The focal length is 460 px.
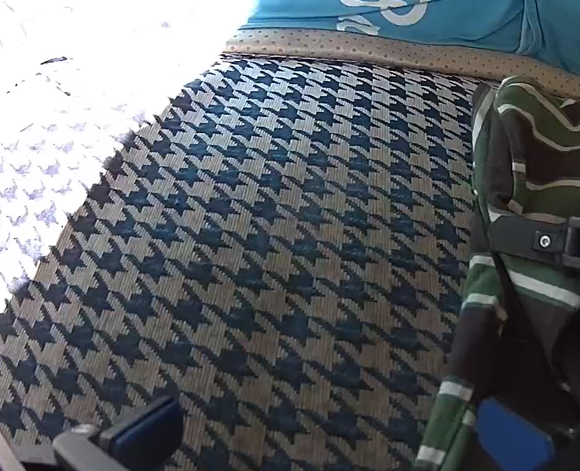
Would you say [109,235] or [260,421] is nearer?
[260,421]

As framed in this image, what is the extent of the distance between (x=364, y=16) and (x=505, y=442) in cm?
36.8

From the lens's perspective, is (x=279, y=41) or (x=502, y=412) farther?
(x=279, y=41)

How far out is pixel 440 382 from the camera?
0.18 meters

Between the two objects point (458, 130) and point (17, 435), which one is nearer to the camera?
point (17, 435)

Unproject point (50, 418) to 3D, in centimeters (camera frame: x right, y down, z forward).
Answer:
(-10.6, 7.4, 16.5)

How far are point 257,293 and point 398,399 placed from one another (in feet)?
0.27

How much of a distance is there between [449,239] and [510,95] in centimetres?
11.6

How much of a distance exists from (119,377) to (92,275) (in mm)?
60

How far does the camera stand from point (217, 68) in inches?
13.47

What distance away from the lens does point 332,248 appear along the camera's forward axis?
231 millimetres

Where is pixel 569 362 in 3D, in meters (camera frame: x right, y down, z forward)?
(0.123, 0.053, 0.167)

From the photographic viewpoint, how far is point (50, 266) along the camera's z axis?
0.719 ft

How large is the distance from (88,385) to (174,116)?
0.629 feet

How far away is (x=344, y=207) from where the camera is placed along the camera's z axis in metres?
0.25

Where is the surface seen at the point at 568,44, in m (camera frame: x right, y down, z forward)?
(0.254, -0.191, 0.346)

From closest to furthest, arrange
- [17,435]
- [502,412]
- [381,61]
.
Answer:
1. [502,412]
2. [17,435]
3. [381,61]

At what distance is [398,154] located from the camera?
0.28m

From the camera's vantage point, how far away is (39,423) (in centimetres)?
16.4

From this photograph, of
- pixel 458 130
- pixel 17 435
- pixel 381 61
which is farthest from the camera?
pixel 381 61

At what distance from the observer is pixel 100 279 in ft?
0.71

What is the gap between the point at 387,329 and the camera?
20.1cm

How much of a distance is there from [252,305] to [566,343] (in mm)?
145
